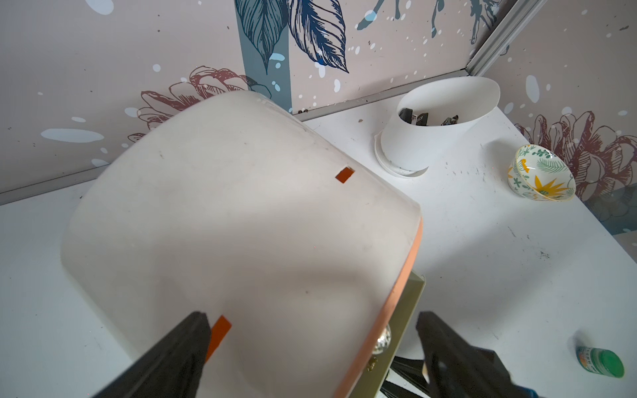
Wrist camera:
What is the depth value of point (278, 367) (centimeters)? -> Approximately 10 centimeters.
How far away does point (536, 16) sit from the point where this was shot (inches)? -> 21 inches or so.
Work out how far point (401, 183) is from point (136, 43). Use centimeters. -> It comes to 47 centimeters.
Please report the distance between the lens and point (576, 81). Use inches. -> It's roughly 20 inches from the lens.
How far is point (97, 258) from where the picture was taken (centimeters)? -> Roughly 11 centimeters.
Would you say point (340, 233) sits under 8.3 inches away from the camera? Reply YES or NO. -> YES
